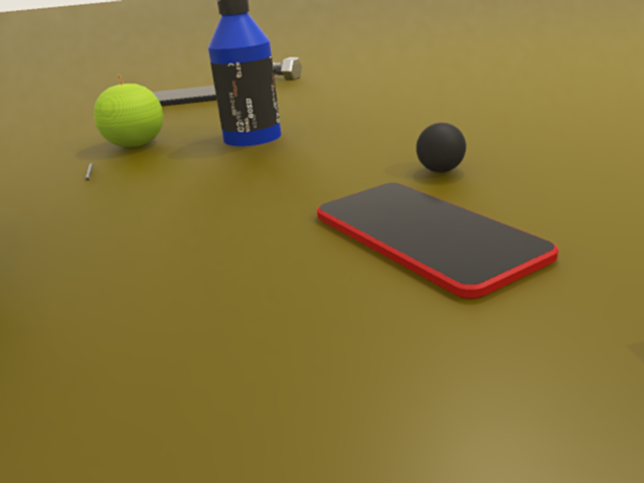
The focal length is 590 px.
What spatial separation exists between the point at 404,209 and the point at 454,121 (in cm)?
25.6

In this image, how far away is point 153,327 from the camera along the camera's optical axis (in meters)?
0.310

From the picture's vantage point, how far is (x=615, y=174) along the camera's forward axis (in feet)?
1.456

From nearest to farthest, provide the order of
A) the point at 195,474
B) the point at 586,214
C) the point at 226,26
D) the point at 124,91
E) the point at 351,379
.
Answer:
the point at 195,474 < the point at 351,379 < the point at 586,214 < the point at 226,26 < the point at 124,91

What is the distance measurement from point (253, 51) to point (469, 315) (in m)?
0.378

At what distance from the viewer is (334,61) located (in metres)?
1.034

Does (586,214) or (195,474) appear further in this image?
(586,214)

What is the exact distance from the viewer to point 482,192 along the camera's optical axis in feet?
1.429

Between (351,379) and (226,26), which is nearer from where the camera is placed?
(351,379)

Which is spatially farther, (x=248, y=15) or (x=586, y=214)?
(x=248, y=15)

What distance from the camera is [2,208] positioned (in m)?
0.500

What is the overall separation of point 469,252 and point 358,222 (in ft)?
0.263

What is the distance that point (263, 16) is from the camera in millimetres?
2045

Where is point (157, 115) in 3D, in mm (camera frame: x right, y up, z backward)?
(-173, 133, -623)

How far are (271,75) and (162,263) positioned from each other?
285 mm

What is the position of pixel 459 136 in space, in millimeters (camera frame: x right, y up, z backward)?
(107, 82, -461)

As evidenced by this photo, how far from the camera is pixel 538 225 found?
0.377 meters

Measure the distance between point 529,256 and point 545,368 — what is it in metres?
0.089

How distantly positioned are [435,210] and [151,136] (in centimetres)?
35.9

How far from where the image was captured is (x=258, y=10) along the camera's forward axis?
7.642ft

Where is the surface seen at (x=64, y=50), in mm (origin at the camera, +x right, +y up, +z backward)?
(-703, 522, -1619)

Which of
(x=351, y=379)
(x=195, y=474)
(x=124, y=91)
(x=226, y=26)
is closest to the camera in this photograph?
(x=195, y=474)

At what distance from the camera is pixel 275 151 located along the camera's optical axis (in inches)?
22.77
